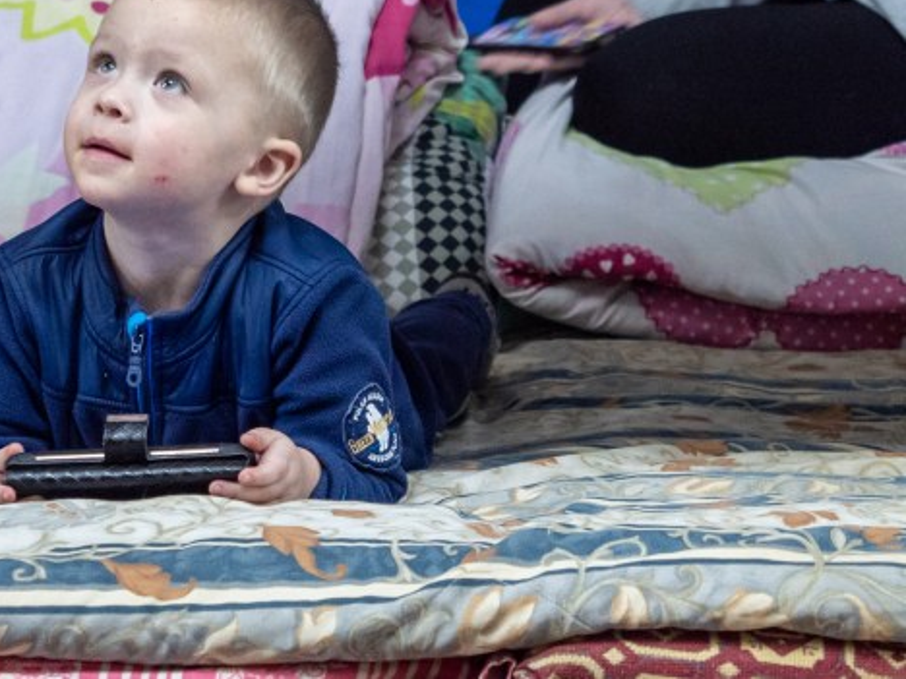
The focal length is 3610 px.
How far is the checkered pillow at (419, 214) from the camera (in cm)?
283.9
